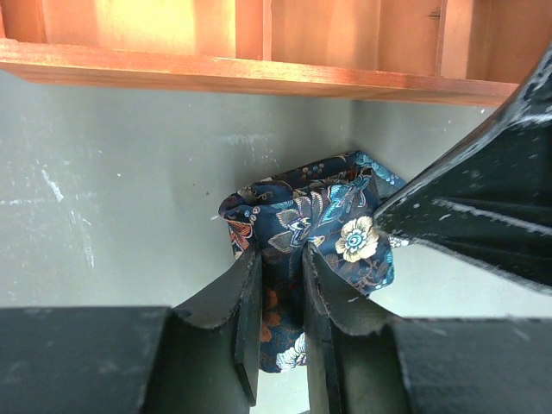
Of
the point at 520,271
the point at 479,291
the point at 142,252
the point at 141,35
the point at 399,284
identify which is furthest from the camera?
the point at 479,291

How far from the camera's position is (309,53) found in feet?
0.585

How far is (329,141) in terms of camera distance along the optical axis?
19.5cm

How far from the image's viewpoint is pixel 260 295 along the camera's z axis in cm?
9.2

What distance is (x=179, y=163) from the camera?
16.9 centimetres

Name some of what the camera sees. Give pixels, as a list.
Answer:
- navy floral tie [297, 211]

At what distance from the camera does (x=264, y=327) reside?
0.428 feet

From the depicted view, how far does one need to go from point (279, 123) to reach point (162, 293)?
11.1 cm

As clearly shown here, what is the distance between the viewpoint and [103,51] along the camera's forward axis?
0.355ft

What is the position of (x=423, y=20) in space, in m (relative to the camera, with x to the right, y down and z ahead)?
(0.068, -0.090, 0.160)

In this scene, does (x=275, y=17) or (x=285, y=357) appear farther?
(x=275, y=17)

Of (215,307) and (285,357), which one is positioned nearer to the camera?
(215,307)

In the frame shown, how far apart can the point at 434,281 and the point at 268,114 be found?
171 mm

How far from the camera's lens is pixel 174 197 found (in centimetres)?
17.2

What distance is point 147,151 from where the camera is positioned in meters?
0.163

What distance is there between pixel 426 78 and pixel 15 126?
183 millimetres

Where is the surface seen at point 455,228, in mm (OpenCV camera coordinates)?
(75, 9, 144)

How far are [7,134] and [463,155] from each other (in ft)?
0.613
